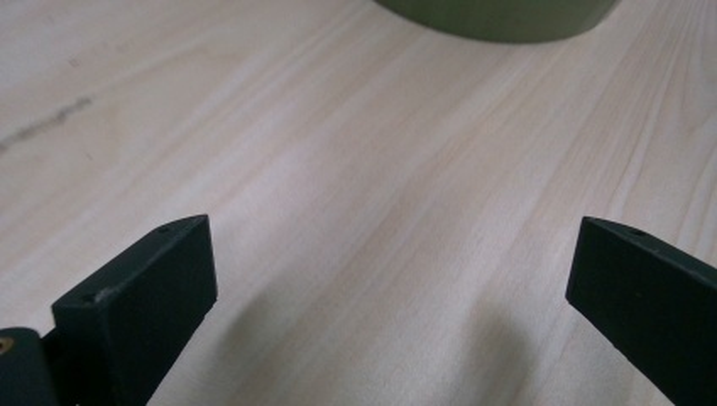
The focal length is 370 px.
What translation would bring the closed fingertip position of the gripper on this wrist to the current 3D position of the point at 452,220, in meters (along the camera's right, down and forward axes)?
(0.024, -0.001, 0.017)

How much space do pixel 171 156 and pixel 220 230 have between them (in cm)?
3.8

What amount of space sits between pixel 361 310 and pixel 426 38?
133 millimetres

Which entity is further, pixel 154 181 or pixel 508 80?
pixel 508 80

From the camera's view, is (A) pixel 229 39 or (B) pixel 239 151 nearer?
(B) pixel 239 151

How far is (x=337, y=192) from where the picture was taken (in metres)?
0.133

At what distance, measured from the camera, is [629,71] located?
17.4 centimetres

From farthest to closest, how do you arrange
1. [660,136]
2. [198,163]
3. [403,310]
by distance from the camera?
1. [660,136]
2. [198,163]
3. [403,310]

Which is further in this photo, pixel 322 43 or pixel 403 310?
pixel 322 43

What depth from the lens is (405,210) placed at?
13.1 cm

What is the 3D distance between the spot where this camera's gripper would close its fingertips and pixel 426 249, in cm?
1.9

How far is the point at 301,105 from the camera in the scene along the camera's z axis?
0.496 feet

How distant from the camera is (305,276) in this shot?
0.117 metres

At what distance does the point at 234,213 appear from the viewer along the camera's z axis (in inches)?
4.96

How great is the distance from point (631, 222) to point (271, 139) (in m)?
0.138

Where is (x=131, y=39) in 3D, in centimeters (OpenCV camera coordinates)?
(-10.3, -7.4, 16.4)

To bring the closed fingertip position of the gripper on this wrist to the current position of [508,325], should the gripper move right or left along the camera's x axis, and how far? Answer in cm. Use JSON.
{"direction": "right", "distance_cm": 3.7}

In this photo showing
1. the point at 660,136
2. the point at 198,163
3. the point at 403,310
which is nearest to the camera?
the point at 403,310

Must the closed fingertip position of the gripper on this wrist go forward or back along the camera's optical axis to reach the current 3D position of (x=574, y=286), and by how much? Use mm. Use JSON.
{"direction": "back", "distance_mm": 25}

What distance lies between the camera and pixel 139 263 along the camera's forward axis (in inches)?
2.49

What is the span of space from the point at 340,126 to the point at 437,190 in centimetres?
4.6

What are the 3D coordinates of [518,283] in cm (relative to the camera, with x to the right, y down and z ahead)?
(5.3, 2.6, 12.1)

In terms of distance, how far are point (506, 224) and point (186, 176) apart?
0.116 m

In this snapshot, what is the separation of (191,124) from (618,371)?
16.8 centimetres

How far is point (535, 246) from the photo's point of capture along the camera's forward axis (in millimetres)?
127

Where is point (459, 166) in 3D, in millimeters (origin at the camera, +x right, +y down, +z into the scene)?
(39, -14, 142)

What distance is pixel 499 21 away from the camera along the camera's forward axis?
0.169m
